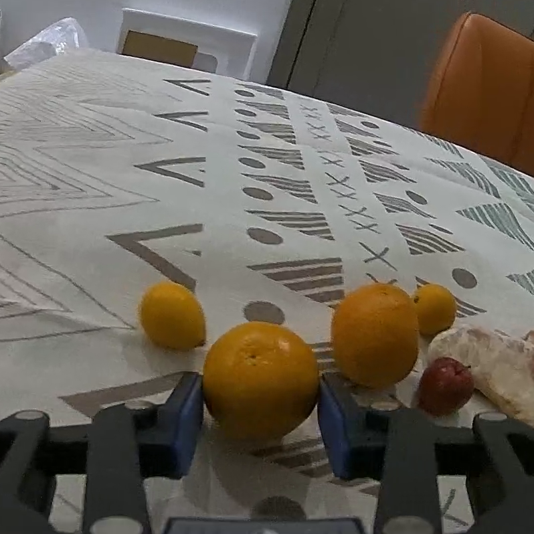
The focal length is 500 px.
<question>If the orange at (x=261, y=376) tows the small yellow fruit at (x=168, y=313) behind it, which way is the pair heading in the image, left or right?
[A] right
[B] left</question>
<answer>[A]</answer>
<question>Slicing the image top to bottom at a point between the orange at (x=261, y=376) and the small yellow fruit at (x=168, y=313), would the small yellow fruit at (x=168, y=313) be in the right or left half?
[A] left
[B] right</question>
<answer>[A]</answer>
